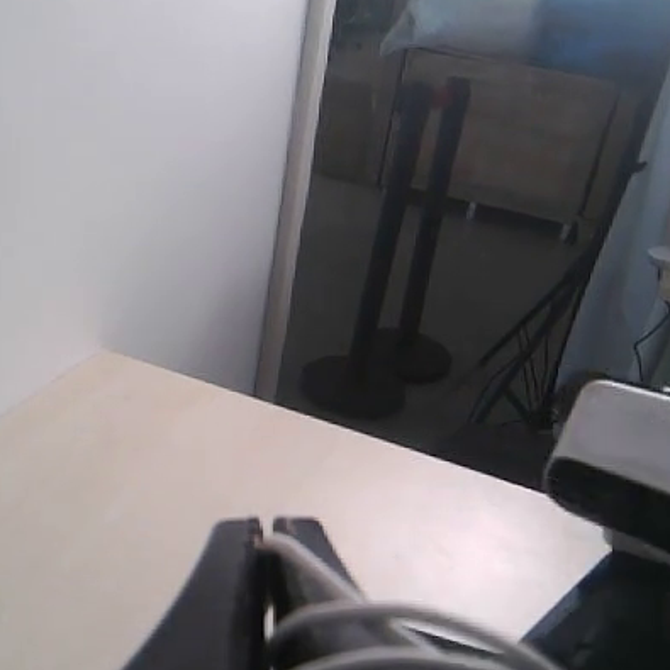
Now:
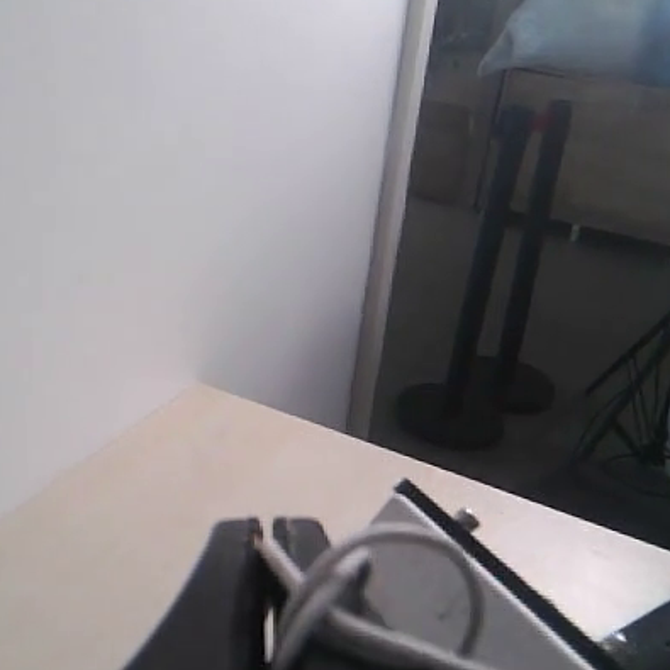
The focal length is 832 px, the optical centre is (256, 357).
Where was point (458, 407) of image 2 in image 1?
[363, 378]
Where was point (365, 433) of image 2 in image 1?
[273, 399]
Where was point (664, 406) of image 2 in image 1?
[553, 373]
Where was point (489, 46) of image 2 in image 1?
[391, 26]
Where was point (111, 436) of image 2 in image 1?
[13, 403]
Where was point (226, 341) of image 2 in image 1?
[132, 307]
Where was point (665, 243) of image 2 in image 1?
[556, 219]
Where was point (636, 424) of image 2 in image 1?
[528, 392]
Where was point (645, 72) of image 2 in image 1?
[537, 53]
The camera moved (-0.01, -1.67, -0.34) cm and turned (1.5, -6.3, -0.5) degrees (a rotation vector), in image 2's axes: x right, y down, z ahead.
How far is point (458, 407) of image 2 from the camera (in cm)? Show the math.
Match in image 1: (363, 378)
Lens distortion: small
Without the rotation = (363, 378) rotated by (-1.5, 6.3, 0.5) degrees = (458, 402)
Shift in y = 402 - 407 = -5 px, too small to triangulate
Depth by eye ≈ 243.5 cm
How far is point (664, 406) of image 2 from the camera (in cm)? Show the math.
Match in image 1: (553, 373)
Lens distortion: small
Without the rotation = (553, 373) rotated by (-1.5, 6.3, 0.5) degrees = (661, 399)
Shift in y = 399 - 406 = -7 px, too small to triangulate
Depth by eye ≈ 222.9 cm
